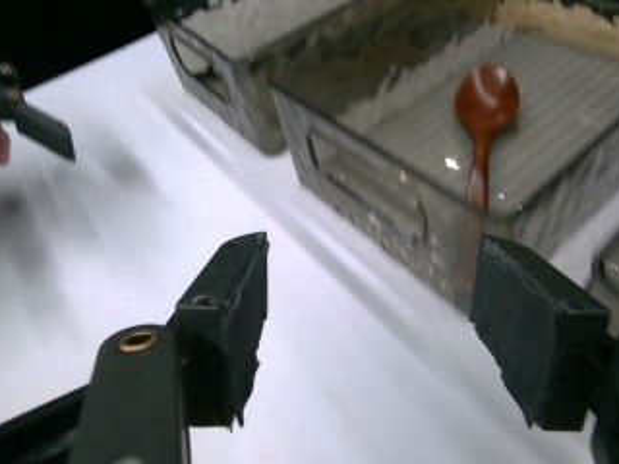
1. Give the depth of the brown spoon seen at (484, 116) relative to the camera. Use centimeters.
26.5 centimeters
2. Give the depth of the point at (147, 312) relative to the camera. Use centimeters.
24.1 centimeters
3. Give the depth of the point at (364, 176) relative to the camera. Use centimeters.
20.3 centimeters
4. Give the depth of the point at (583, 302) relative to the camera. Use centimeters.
6.7 centimeters
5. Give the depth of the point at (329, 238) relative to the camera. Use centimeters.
24.6 centimeters
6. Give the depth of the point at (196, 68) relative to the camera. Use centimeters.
33.5 centimeters
